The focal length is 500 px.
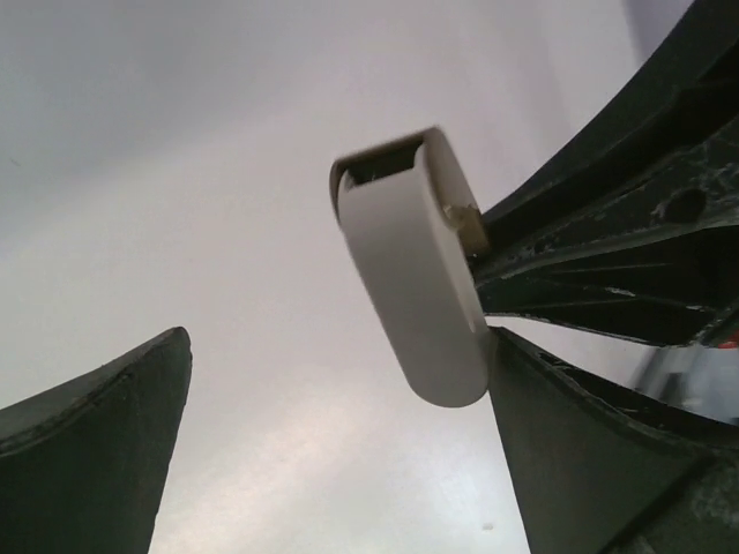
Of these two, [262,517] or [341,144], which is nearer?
[262,517]

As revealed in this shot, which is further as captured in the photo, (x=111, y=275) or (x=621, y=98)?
(x=111, y=275)

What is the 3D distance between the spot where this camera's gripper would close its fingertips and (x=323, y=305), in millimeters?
129

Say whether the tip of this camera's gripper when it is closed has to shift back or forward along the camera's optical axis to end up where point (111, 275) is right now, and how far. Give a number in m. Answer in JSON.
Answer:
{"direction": "forward", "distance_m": 0.054}

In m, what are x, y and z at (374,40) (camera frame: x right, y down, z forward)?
(0.003, -0.150, 0.316)

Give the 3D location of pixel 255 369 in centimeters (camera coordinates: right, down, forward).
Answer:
(-5.7, 4.6, 24.6)

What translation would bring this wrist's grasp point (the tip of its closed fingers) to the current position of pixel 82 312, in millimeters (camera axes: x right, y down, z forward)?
(-106, -4, 46)

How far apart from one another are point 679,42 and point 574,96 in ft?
1.36

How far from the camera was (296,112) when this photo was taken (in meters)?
0.27

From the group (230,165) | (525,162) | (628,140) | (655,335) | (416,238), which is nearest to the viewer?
(416,238)

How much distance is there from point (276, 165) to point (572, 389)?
0.670 feet

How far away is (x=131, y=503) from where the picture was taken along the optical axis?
0.337ft

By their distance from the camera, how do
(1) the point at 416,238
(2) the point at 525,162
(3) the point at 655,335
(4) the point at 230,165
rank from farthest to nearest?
(2) the point at 525,162 > (4) the point at 230,165 > (3) the point at 655,335 > (1) the point at 416,238

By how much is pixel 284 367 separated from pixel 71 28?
17.9 centimetres

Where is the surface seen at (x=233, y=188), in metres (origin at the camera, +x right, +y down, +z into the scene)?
(-0.068, -0.044, 0.244)

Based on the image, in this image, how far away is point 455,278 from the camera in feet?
0.37

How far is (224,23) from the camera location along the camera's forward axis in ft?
0.81

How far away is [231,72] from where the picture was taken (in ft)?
0.81

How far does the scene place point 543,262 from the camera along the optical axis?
142mm

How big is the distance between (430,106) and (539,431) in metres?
0.28

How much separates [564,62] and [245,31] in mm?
351

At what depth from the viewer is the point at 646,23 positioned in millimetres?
620

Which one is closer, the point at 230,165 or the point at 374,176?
the point at 374,176

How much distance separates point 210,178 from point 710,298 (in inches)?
7.97

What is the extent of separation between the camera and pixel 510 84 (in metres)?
0.42

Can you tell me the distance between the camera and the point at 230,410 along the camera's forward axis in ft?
0.77

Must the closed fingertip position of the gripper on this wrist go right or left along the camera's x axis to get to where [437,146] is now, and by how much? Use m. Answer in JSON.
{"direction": "right", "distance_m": 0.025}
